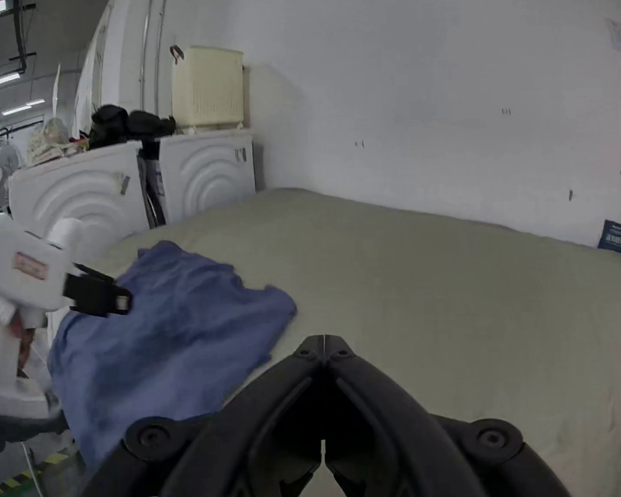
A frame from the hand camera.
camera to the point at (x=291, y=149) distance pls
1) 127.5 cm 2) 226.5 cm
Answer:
1
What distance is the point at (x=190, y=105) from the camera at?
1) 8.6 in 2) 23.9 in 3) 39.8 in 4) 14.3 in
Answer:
3
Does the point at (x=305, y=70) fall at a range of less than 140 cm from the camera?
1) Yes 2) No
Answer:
1
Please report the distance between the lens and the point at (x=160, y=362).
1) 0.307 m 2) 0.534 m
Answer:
1
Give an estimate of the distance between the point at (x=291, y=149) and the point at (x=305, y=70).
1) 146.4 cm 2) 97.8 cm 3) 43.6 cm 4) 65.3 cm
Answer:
3
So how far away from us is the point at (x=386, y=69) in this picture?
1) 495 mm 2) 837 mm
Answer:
2
